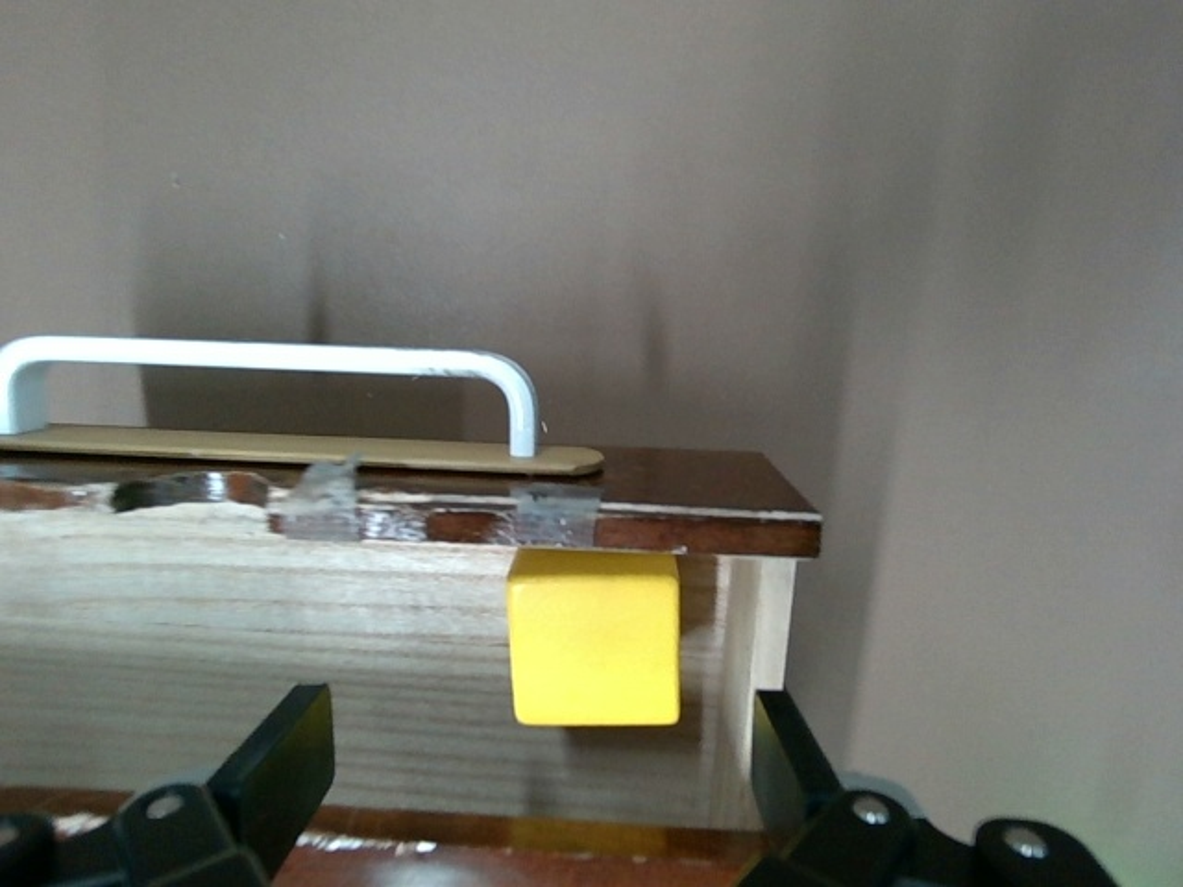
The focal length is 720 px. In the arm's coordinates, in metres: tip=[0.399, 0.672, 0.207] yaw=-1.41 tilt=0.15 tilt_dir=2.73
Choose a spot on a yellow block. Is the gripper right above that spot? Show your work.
Yellow block: pixel (594, 614)
Where the gripper would land: (568, 619)
Gap right in the picture ≈ 0.007 m
Gap up in the picture ≈ 0.002 m
Picture right, in the arm's axes = (cos(yaw), sin(yaw)) = (cos(-1.41), sin(-1.41)) = (0.160, -0.987)
Picture up, in the arm's axes = (-sin(yaw), cos(yaw)) = (0.987, 0.160)
Move = gap right × picture right + gap up × picture up = 0.007 × (0.160, -0.987) + 0.002 × (0.987, 0.160) = (0.003, -0.007) m
Goal = tip + move = (0.399, 0.672) + (0.003, -0.007) = (0.402, 0.665) m
Length of the move = √(0.003² + (-0.007)²) = 0.008 m
Lined up (within 0.02 m)? 0.008 < 0.02, so yes
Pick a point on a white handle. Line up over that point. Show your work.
White handle: pixel (26, 359)
Where the gripper would land: (568, 619)
Gap right in the picture ≈ -0.165 m
Gap up in the picture ≈ 0.073 m
Picture right, in the arm's axes = (cos(yaw), sin(yaw)) = (cos(-1.41), sin(-1.41)) = (0.160, -0.987)
Picture up, in the arm's axes = (-sin(yaw), cos(yaw)) = (0.987, 0.160)
Move = gap right × picture right + gap up × picture up = -0.165 × (0.160, -0.987) + 0.073 × (0.987, 0.160) = (0.046, 0.175) m
Goal = tip + move = (0.399, 0.672) + (0.046, 0.175) = (0.445, 0.847) m
Length of the move = √(0.046² + 0.175²) = 0.181 m
Lined up already (within 0.02 m)? 0.181 ≥ 0.02, so no
